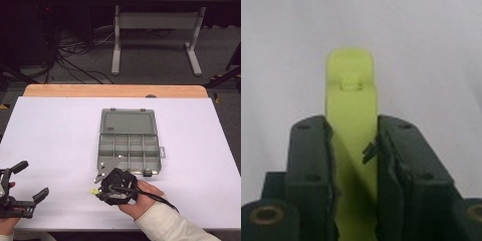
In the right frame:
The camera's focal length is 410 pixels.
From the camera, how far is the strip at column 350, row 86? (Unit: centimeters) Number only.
9.0
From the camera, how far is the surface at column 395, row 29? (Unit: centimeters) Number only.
19.6
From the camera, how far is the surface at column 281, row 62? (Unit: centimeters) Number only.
18.8
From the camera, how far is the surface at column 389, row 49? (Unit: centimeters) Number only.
19.2
